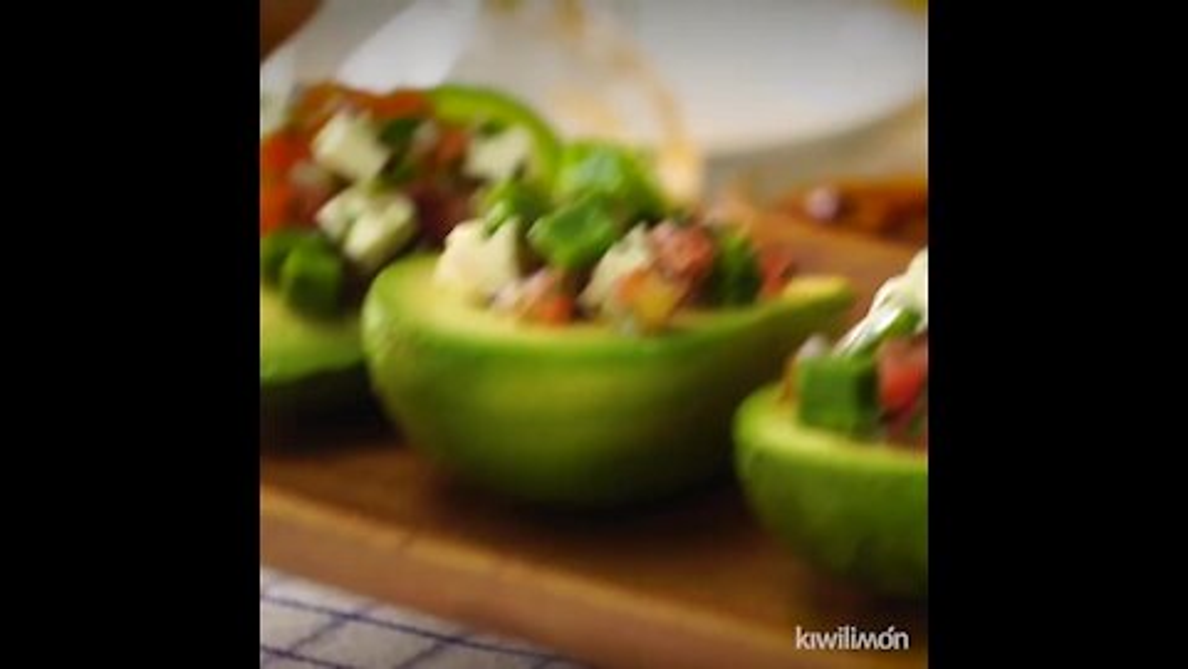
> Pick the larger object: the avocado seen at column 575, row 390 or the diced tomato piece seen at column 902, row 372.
the avocado
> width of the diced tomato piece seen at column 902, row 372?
around 10 mm
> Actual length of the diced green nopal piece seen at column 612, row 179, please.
around 25 mm
